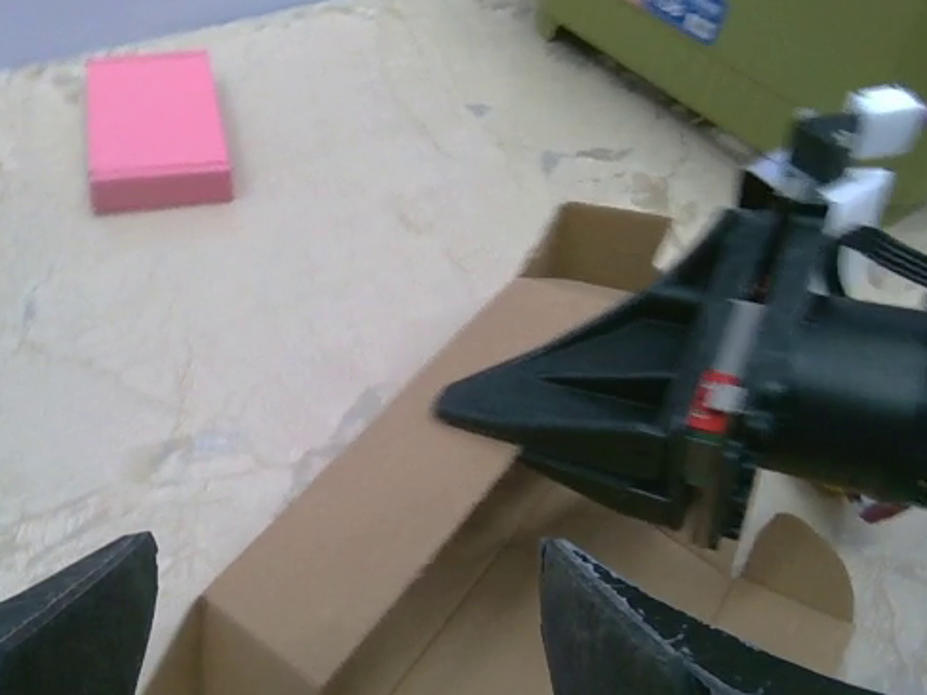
Q1. To bring the cardboard at (366, 636) to the small red box at (155, 126), should the robot move it toward the left or the right side of the image?
A1. left

Q2. To get the small red box at (155, 126) over to the cardboard at (366, 636), would it have to move closer to the camera or farther from the camera?
A2. closer

Q3. Considering only the image's vertical axis, to reach the small red box at (155, 126), which way does the cardboard at (366, 636) need to move?
A3. up

